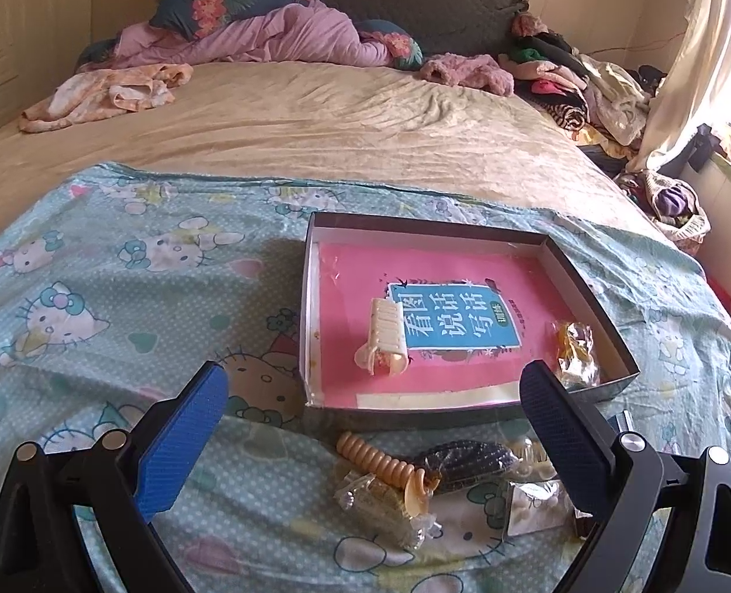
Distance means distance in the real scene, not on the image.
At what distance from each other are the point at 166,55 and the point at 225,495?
1.414 meters

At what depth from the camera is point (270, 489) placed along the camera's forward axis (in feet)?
0.674

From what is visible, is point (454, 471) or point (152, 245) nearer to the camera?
point (454, 471)

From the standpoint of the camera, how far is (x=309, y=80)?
0.970 m

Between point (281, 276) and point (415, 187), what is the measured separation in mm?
277

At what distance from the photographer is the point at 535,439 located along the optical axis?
0.254 m

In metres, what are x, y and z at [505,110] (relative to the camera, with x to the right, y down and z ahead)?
(0.505, -0.662, 1.102)

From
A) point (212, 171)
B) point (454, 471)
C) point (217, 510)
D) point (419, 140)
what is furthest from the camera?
point (419, 140)

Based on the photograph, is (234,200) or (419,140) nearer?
(234,200)

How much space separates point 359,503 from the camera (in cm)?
20.0

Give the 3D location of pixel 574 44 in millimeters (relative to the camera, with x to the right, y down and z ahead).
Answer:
(1393, -1637, 1642)

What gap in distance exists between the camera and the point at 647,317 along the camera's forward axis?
0.368 meters

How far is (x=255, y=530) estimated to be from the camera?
0.185 m

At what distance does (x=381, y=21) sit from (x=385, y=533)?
1.697 meters

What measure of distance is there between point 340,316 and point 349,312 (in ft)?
0.034

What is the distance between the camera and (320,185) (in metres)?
0.479

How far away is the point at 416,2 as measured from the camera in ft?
4.740
